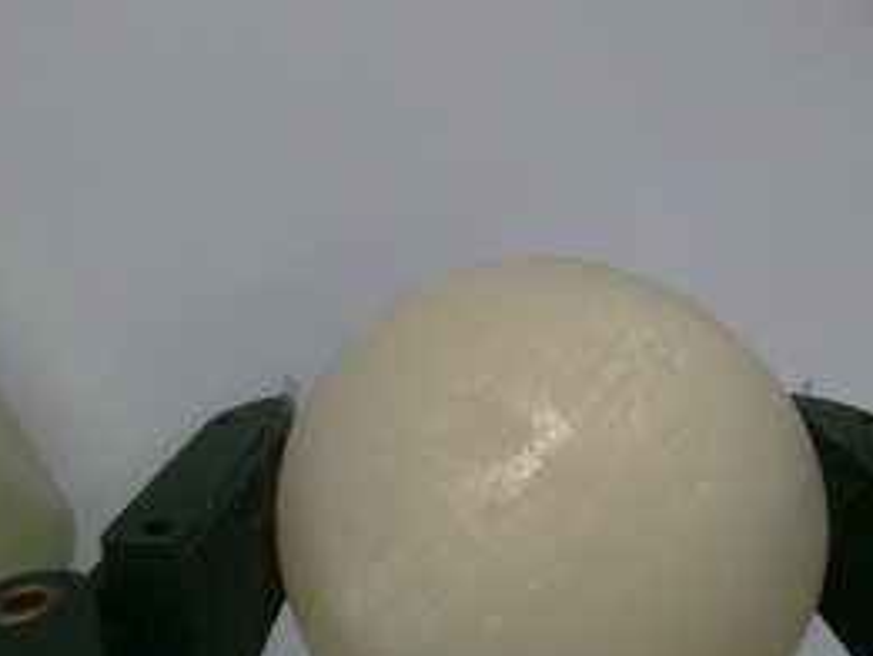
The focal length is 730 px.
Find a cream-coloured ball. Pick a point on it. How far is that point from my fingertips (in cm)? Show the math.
Where the fingertips would meet: pixel (523, 450), depth ≈ 11.4 cm
Cream-coloured ball: pixel (553, 497), depth ≈ 7.4 cm
Ahead = object depth - fingertip depth = 7.4 - 11.4 = -4.0 cm
Right of the fingertips ≈ 0.0 cm
Down from the fingertips ≈ 0.2 cm
Distance = sqrt(ahead^2 + right^2 + down^2) = sqrt((-4.0)^2 + 0.0^2 + 0.2^2) = 4.0 cm
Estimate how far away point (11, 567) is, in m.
0.148
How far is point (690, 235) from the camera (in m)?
0.216
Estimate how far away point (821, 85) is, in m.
0.251
